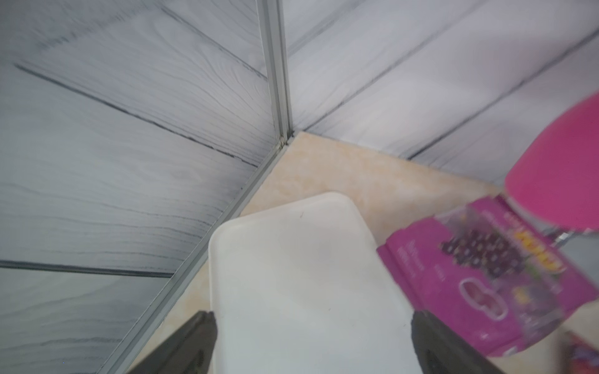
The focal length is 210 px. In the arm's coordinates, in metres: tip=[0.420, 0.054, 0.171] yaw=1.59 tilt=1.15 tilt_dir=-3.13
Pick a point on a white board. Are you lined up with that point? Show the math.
White board: at (301, 275)
Spot straight below the gripper: (303, 348)
Offset right in the picture ≈ -0.003 m
Offset up in the picture ≈ 0.070 m
Picture right, in the arm's axes = (cos(yaw), sin(yaw)) = (cos(1.59), sin(1.59)) = (-0.019, 1.000)
Picture up, in the arm's axes = (-sin(yaw), cos(yaw)) = (-1.000, -0.019)
Move = offset right × picture right + offset up × picture up = -0.003 × (-0.019, 1.000) + 0.070 × (-1.000, -0.019) = (-0.070, -0.004) m
Goal = tip + move = (0.420, 0.054) + (-0.070, -0.004) = (0.350, 0.050) m
Length of the move = √((-0.070)² + (-0.004)²) = 0.070 m
Lined up (within 0.02 m)? 0.070 ≥ 0.02, so no
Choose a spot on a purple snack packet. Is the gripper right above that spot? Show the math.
Purple snack packet: at (486, 275)
Spot straight below the gripper: (303, 348)
Offset right in the picture ≈ 0.170 m
Offset up in the picture ≈ 0.047 m
Picture right, in the arm's axes = (cos(yaw), sin(yaw)) = (cos(1.59), sin(1.59)) = (-0.019, 1.000)
Picture up, in the arm's axes = (-sin(yaw), cos(yaw)) = (-1.000, -0.019)
Move = offset right × picture right + offset up × picture up = 0.170 × (-0.019, 1.000) + 0.047 × (-1.000, -0.019) = (-0.050, 0.169) m
Goal = tip + move = (0.420, 0.054) + (-0.050, 0.169) = (0.370, 0.223) m
Length of the move = √((-0.050)² + 0.169²) = 0.176 m
Lined up (within 0.02 m)? 0.176 ≥ 0.02, so no
